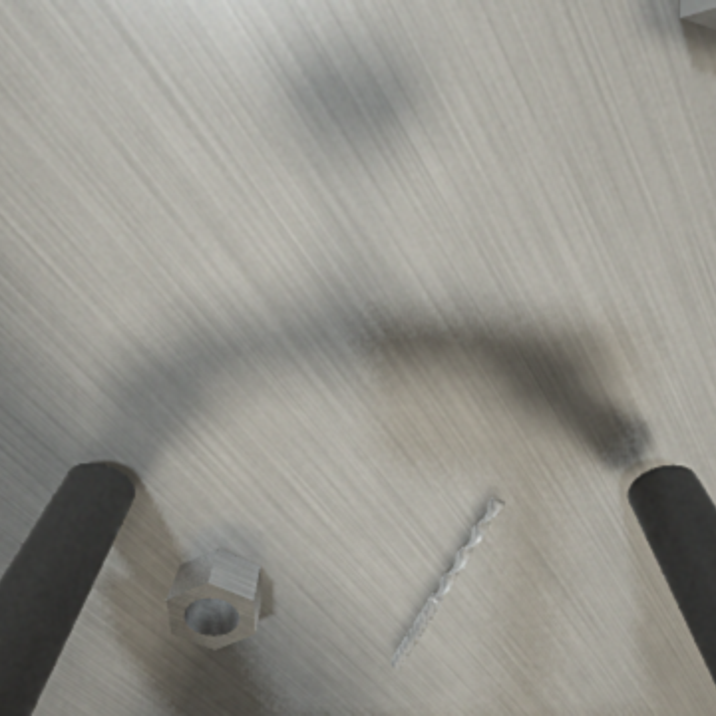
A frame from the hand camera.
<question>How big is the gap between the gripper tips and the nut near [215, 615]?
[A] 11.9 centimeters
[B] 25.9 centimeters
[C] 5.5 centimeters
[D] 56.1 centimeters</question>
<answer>[C] 5.5 centimeters</answer>
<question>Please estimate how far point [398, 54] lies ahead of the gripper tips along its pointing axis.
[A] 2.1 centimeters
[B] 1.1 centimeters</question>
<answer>[A] 2.1 centimeters</answer>
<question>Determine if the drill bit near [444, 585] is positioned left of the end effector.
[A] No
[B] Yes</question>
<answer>[A] No</answer>
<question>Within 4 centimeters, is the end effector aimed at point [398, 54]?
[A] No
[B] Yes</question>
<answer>[A] No</answer>
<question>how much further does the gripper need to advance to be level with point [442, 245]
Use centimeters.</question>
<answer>1.5 centimeters</answer>
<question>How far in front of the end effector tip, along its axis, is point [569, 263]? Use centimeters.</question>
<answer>1.6 centimeters</answer>
